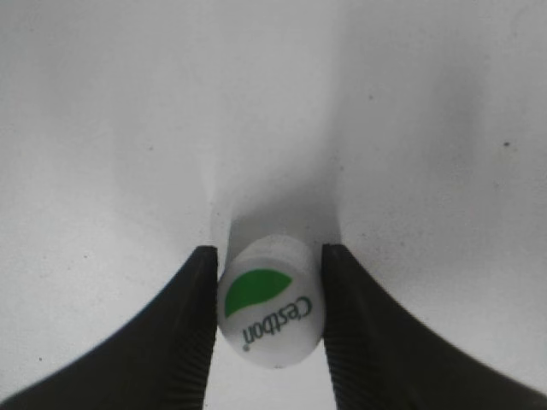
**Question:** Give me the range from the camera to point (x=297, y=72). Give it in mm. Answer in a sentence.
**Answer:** The estimated depth of point (x=297, y=72) from the camera is 113 mm.

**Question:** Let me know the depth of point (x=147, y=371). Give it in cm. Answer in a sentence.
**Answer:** Point (x=147, y=371) has a depth from the camera of 6.4 cm.

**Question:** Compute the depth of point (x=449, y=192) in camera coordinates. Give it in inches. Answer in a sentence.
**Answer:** Measured from the camera, point (x=449, y=192) is 4.8 in away.

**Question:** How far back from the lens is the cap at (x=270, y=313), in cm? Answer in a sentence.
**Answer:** The z-distance from the camera to the cap at (x=270, y=313) is 11.4 cm.

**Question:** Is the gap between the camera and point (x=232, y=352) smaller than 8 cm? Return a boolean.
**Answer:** False

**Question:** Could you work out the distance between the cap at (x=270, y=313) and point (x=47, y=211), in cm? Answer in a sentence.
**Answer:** Going straight from the cap at (x=270, y=313) to point (x=47, y=211) covers 8.4 cm.

